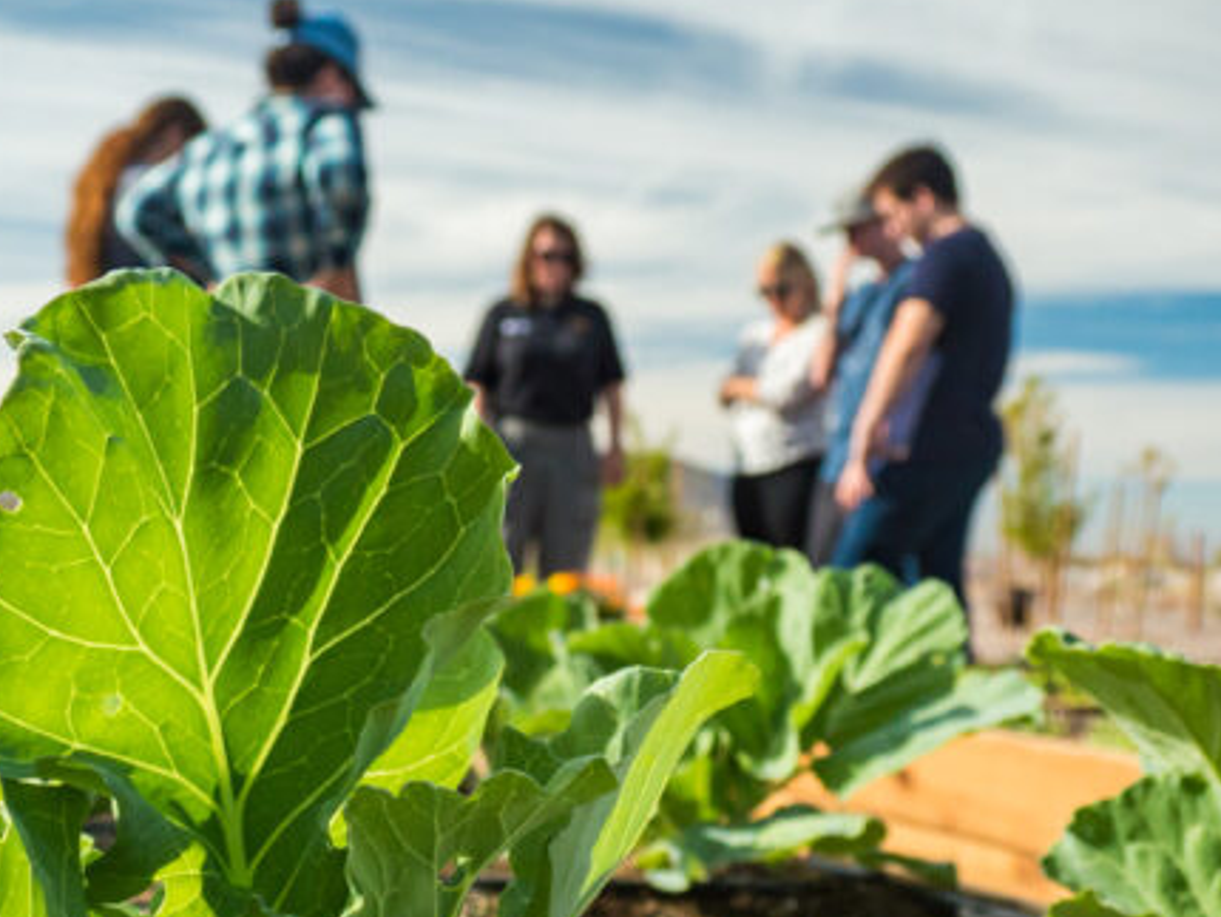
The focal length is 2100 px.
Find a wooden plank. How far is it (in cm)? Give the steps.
Location: (986, 804)
Opposite edges: (770, 804), (1137, 776)
Apparent size = sqrt((1137 - 770)^2 + (804 - 776)^2) = 368 px
Real size ≈ 66.7 cm
Distance from the camera = focal length * real size / apparent size = 2100 * 66.7 / 368 = 380.6 cm
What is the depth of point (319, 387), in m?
1.884
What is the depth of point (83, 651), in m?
1.901
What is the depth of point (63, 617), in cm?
189.2
